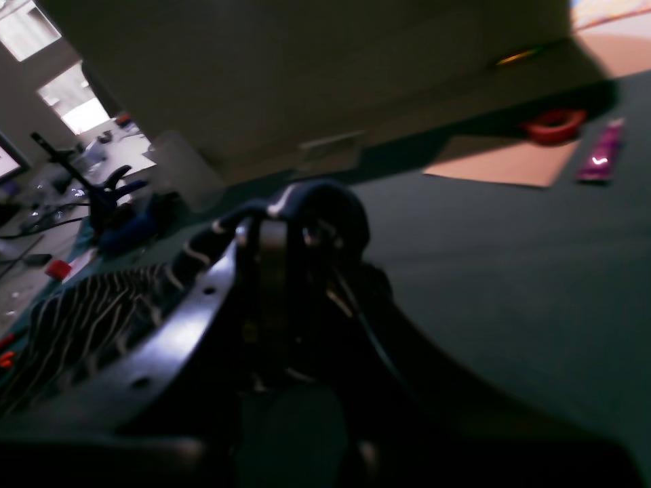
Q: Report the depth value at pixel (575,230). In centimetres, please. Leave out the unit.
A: 33.3
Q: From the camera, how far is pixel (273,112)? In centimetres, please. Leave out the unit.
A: 64.1
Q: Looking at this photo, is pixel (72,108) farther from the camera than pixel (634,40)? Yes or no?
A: Yes
